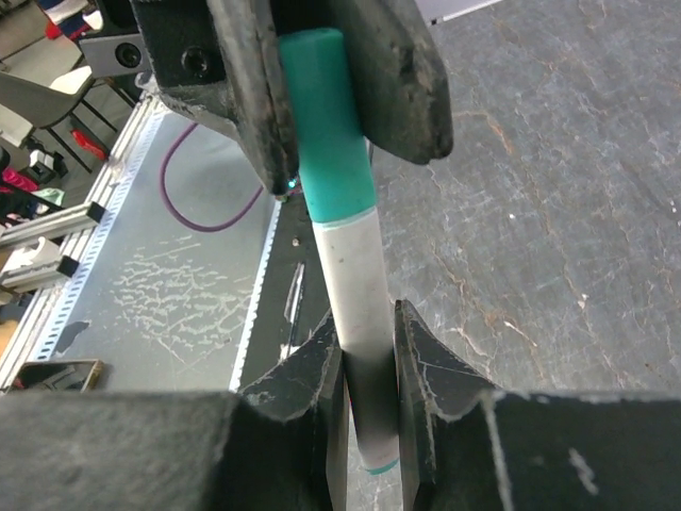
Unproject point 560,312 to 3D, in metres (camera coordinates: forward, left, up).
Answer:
(0.355, -0.177, -0.046)

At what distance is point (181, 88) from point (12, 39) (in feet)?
21.182

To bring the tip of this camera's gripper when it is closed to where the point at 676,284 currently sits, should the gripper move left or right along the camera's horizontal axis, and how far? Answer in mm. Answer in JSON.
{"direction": "right", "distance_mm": 241}

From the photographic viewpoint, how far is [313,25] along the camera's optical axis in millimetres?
77

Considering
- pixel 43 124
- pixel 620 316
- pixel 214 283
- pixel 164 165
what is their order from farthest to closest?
pixel 43 124 > pixel 164 165 > pixel 214 283 > pixel 620 316

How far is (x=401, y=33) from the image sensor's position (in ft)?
0.219

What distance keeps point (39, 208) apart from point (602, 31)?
297.9cm

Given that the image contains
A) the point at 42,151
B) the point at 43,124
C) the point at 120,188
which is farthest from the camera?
the point at 42,151

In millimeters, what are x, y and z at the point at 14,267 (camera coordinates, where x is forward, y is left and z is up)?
(844, 563, -21)

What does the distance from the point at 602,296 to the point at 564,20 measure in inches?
14.67

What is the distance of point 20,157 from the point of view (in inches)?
127.75

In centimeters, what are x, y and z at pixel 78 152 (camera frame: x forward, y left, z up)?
(335.3, 181.6, 71.6)

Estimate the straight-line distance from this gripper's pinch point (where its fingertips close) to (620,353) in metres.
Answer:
0.263

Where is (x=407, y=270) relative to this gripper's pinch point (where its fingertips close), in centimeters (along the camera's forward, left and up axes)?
(30.3, -5.5, 0.2)

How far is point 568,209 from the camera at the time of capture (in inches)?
15.72

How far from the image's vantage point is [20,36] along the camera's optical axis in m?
5.151

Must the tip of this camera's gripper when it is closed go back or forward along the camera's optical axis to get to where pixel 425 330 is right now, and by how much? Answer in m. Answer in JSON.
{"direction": "back", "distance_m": 0.038}

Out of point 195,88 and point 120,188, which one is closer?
point 195,88

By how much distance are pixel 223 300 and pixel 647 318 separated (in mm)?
432

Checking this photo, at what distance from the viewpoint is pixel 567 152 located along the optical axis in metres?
0.432

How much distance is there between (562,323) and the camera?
0.351 metres

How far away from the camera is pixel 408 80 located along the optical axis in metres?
0.066

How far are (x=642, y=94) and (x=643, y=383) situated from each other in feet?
0.948

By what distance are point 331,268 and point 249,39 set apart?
0.046 meters

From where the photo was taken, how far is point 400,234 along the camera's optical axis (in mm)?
481

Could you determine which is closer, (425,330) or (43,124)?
(425,330)

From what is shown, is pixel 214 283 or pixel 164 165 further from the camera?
pixel 164 165
